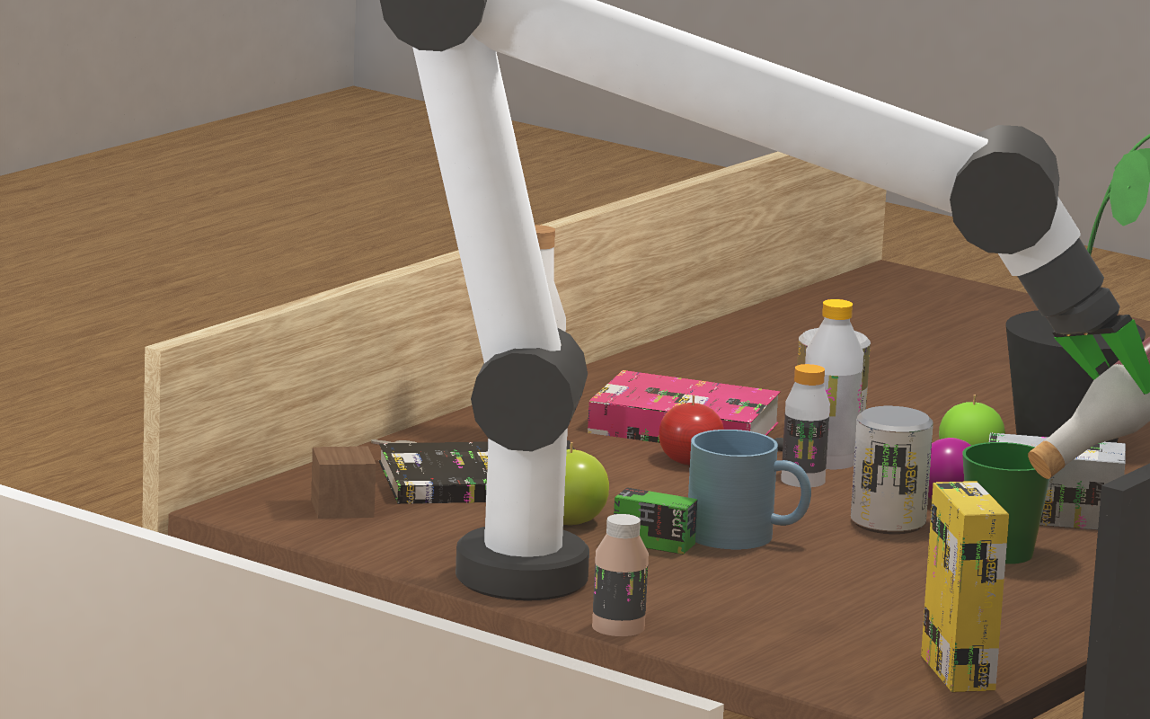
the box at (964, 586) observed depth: 3.8 m
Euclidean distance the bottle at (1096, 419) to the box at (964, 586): 0.2 m
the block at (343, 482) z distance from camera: 4.2 m
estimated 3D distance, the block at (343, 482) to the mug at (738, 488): 0.4 m
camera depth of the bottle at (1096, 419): 3.9 m
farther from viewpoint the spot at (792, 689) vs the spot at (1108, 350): the spot at (1108, 350)
